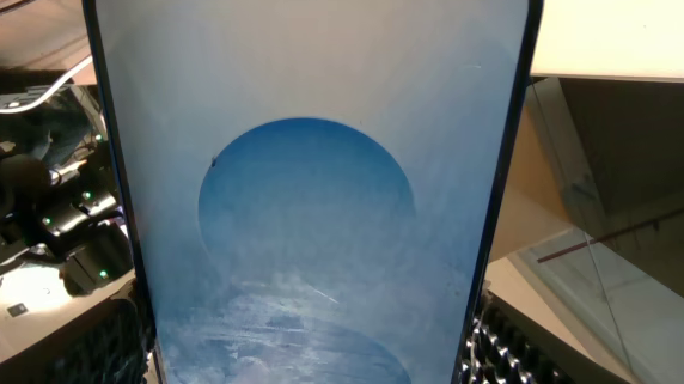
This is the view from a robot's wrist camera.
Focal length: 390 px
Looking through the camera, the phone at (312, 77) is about 7.0 centimetres away.
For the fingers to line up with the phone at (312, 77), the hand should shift 0.1 centimetres right.
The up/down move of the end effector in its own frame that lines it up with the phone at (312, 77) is 5.6 centimetres up.
